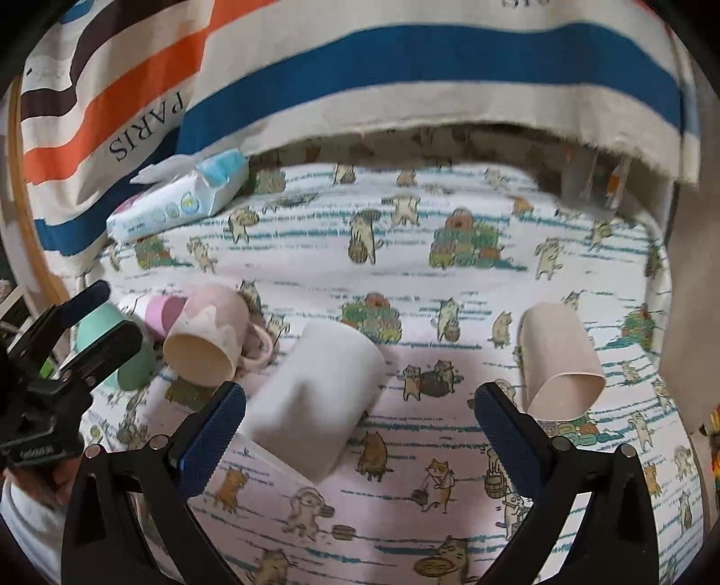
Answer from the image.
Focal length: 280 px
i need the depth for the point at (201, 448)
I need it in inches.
2.7 in
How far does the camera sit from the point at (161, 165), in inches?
9.7 in
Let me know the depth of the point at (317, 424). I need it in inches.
6.7 in
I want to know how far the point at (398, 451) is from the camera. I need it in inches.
8.0 in
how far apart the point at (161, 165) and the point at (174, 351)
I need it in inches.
9.0 in
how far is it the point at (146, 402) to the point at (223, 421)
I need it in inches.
10.7 in
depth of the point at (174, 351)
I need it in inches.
9.5 in
